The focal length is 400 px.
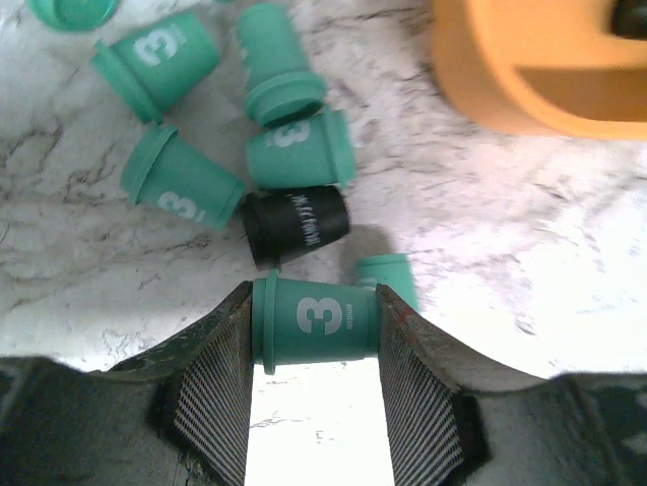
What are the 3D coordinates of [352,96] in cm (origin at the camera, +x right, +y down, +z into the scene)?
(1.4, -6.9, 18.8)

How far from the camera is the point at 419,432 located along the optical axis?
0.082 meters

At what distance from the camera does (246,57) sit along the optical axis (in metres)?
0.161

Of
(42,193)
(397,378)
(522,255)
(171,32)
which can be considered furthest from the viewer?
(522,255)

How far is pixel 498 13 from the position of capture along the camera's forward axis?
188 millimetres

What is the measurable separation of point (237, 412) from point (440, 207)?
0.457 ft

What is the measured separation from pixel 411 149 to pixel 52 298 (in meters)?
0.184

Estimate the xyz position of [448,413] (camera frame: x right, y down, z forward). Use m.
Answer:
(0.020, 0.028, 0.064)

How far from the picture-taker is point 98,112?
7.01 inches

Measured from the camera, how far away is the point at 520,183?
0.200 meters

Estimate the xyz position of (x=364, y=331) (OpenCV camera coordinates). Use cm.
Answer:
(1.4, 3.0, 13.3)

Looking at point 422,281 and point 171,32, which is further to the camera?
point 422,281

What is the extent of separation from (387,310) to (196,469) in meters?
0.067

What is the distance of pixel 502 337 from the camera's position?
0.680 ft

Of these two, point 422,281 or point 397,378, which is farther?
point 422,281

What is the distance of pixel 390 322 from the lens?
11.7 centimetres

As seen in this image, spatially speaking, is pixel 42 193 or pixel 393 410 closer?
pixel 393 410

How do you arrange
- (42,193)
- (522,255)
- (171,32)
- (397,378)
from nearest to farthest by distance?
(397,378), (171,32), (42,193), (522,255)

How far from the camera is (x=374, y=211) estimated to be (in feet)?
0.638

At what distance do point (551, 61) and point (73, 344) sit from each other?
267mm

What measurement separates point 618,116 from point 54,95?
0.877ft

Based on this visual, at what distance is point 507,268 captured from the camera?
0.204m
